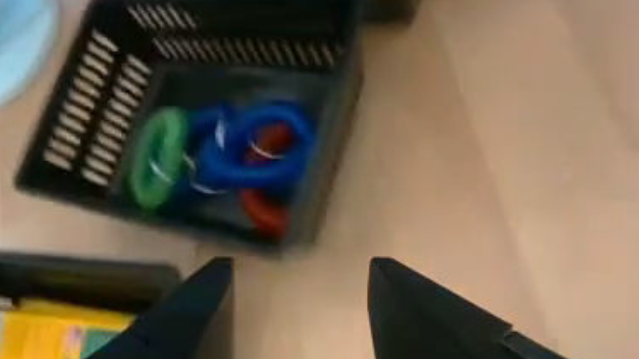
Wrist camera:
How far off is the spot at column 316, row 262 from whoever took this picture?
The depth is 244 mm.
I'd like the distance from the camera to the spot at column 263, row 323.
Estimated at 242 mm.
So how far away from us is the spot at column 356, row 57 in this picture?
About 217 mm.
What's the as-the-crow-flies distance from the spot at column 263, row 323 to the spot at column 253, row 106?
Roughly 99 mm.
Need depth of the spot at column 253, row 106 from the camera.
It's roughly 256 mm from the lens.
